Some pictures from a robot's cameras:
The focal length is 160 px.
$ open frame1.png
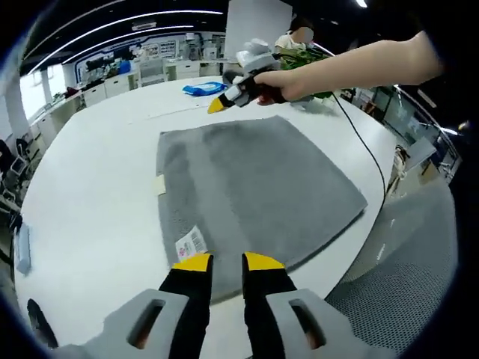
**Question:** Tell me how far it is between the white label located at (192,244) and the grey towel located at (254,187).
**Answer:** 13.2 cm

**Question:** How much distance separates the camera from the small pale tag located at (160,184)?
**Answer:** 23.7 cm

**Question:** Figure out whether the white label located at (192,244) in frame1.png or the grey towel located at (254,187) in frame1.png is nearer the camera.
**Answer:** the white label

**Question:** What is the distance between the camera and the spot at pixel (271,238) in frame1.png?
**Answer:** 19.5 cm

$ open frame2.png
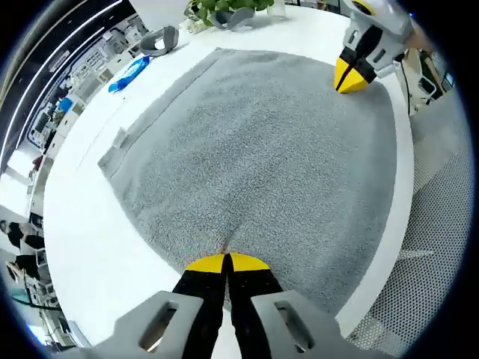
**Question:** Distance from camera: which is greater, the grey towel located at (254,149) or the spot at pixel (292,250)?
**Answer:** the grey towel located at (254,149)

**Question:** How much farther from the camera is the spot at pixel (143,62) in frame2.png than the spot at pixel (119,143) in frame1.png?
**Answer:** 5.5 cm

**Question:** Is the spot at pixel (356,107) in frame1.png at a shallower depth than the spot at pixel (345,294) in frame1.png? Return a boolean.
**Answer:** false

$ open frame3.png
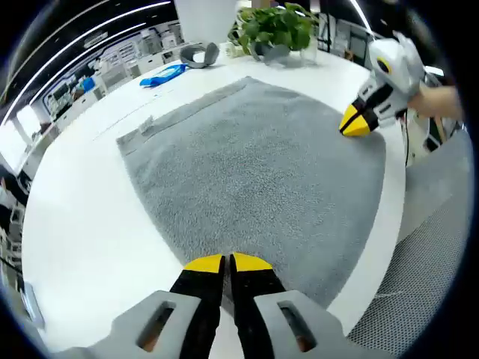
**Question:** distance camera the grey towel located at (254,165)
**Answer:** 17.7 cm

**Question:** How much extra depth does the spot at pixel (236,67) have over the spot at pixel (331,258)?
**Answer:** 33.5 cm

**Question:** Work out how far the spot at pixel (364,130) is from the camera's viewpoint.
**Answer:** 16.6 cm

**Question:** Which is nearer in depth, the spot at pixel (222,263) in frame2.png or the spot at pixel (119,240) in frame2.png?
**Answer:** the spot at pixel (222,263) in frame2.png

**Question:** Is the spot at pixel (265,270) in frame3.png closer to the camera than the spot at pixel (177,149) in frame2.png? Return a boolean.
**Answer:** true

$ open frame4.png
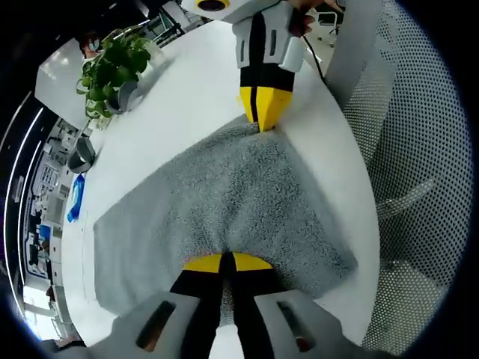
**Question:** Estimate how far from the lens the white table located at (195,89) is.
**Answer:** 25.5 cm

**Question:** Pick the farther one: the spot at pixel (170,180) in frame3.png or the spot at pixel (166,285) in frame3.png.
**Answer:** the spot at pixel (170,180) in frame3.png

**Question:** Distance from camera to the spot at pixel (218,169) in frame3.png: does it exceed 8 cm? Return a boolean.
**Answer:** true

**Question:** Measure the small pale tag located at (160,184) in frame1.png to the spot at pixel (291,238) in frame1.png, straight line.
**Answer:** 21.2 cm

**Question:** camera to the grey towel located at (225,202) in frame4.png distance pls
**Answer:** 12.3 cm

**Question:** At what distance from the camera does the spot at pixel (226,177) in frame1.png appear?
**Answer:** 26.2 cm

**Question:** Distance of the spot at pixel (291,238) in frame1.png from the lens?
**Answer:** 19.7 cm

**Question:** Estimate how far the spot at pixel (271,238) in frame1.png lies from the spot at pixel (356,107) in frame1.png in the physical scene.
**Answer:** 177.6 cm

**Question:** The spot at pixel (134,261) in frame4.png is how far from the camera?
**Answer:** 13.4 cm

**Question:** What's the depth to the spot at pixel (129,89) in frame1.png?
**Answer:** 177.9 cm

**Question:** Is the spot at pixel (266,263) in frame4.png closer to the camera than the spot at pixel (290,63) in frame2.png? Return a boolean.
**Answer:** true

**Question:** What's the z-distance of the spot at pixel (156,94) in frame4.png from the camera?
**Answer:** 34.2 cm

